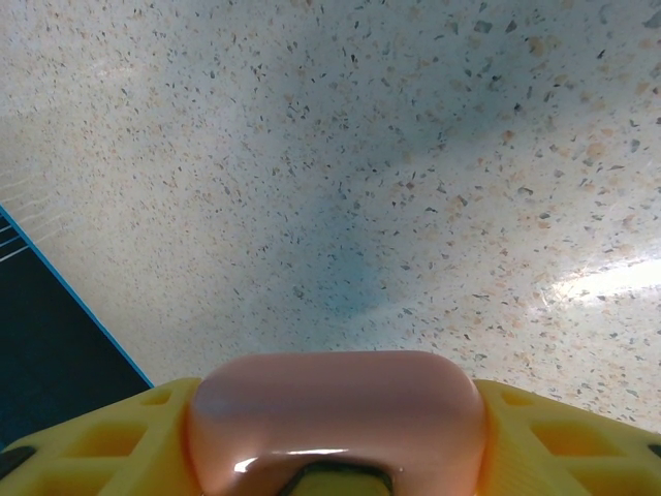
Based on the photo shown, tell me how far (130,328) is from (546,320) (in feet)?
1.578

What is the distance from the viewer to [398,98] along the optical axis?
14.0 cm

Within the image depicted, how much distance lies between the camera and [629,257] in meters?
0.125

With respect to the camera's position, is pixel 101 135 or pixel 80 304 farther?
pixel 80 304

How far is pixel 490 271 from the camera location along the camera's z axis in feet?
0.515

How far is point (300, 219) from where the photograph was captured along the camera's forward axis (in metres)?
0.204

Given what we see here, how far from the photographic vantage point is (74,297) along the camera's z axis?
2.040 feet

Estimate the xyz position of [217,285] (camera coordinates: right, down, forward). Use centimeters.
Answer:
(-8.4, 2.5, 29.7)

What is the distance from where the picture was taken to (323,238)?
0.202m

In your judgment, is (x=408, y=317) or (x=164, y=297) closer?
(x=408, y=317)

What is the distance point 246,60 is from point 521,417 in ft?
0.533

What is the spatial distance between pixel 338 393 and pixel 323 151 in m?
0.121

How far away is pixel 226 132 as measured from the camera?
0.201m

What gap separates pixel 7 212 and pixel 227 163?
0.495 m

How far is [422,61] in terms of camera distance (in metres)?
0.129

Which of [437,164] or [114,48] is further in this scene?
[114,48]

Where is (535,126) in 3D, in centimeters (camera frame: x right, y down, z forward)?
(6.1, -3.8, 12.1)

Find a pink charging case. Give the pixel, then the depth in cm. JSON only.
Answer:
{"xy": [336, 408], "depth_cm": 7.0}
